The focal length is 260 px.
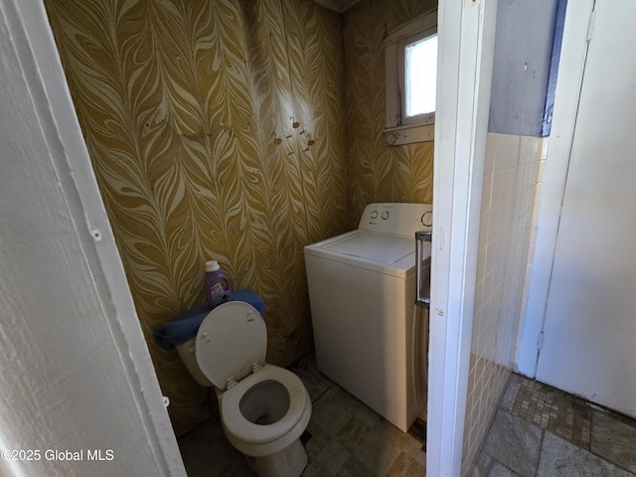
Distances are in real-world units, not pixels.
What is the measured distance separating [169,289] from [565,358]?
2.14 metres

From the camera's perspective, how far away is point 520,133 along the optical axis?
3.10 ft

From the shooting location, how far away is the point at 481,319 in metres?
0.92

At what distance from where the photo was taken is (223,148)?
1.37m

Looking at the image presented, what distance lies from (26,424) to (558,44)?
1.93 meters

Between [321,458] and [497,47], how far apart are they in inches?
68.3

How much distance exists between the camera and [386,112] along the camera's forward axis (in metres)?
1.69

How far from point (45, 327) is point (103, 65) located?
1.21m

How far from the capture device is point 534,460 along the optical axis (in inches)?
46.4

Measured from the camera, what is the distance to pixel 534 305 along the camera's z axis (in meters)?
1.49

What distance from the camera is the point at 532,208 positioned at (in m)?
1.37

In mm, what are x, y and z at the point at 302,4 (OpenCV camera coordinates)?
(-92, -1391, 1555)

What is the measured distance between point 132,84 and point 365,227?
145cm

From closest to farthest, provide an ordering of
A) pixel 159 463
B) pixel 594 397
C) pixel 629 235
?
pixel 159 463
pixel 629 235
pixel 594 397

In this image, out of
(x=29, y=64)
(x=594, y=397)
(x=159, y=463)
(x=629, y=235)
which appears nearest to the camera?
(x=29, y=64)

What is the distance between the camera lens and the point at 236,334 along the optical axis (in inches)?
51.4

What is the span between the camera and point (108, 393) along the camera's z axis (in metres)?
0.31

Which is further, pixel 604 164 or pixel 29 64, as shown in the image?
pixel 604 164

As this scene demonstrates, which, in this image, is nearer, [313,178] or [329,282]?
[329,282]

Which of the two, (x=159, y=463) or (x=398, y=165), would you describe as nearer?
(x=159, y=463)

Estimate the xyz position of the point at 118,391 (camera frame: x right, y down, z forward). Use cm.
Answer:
(-24, 19, 32)

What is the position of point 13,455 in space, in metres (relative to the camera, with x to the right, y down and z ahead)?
(-0.30, 0.21, 0.25)

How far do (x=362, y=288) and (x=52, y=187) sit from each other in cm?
119
